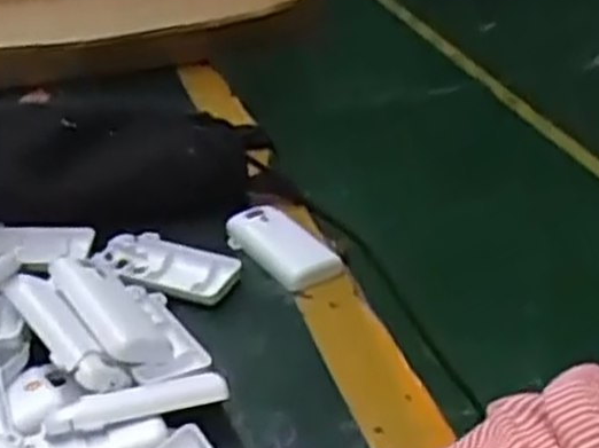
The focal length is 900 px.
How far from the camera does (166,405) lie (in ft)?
1.495

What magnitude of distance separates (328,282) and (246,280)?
5.5 centimetres

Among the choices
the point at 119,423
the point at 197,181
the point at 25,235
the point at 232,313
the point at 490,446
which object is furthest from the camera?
the point at 197,181

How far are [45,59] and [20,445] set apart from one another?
58.8 centimetres

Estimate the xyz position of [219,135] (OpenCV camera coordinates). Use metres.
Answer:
(-0.063, -0.070, 0.718)

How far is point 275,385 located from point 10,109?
12.35 inches

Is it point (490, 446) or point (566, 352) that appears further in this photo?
point (566, 352)

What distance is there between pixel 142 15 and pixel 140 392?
986 millimetres

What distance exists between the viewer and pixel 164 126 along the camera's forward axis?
65.7 centimetres

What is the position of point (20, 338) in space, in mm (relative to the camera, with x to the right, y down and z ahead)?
(-156, 64, 502)

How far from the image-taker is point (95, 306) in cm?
52.7

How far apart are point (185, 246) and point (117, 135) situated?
10.9 cm

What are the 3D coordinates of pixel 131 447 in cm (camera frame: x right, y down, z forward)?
(-8.4, 11.2, 45.1)

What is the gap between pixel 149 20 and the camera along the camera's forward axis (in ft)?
4.451

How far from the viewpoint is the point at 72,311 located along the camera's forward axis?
514mm

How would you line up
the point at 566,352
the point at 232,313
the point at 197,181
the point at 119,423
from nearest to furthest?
1. the point at 119,423
2. the point at 232,313
3. the point at 197,181
4. the point at 566,352

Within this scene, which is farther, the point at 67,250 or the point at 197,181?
the point at 197,181

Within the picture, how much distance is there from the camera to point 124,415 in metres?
0.449

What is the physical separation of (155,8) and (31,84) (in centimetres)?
41.5

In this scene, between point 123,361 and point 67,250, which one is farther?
point 67,250

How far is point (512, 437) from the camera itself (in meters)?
0.333

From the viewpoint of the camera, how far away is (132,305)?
1.831 ft

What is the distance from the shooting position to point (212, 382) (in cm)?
46.9
